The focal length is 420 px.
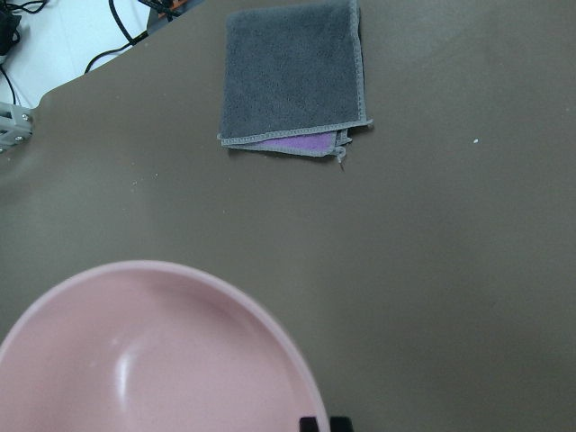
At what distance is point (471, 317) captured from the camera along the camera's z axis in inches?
12.16

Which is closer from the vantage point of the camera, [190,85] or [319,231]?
[319,231]

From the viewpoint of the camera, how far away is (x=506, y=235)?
0.990 ft

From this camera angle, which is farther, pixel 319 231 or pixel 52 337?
pixel 319 231

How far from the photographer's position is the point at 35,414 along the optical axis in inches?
7.16

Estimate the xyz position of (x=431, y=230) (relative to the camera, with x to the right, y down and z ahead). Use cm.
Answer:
(11.0, 1.2, 32.0)

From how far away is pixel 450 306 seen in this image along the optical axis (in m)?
0.314

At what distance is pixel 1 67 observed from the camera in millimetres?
652

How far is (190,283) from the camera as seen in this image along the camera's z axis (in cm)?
18.8

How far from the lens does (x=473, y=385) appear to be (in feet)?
1.007

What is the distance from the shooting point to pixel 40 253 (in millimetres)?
470

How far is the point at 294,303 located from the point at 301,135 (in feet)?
0.474

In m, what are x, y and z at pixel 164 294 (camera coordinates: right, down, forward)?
(-0.057, 0.037, 0.190)

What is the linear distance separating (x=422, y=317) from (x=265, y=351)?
172 mm

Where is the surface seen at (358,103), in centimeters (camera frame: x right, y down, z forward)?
(5.7, -9.0, 34.0)

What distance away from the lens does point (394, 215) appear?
0.331m

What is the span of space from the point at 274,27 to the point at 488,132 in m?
0.197

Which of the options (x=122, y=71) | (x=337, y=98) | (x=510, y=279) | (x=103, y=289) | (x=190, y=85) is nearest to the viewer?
(x=103, y=289)

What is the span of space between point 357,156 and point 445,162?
2.69 inches

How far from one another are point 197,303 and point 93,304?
46mm

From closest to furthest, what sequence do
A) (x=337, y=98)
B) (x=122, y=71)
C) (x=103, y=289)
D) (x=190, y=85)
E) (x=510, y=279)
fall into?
1. (x=103, y=289)
2. (x=510, y=279)
3. (x=337, y=98)
4. (x=190, y=85)
5. (x=122, y=71)

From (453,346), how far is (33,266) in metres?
0.446
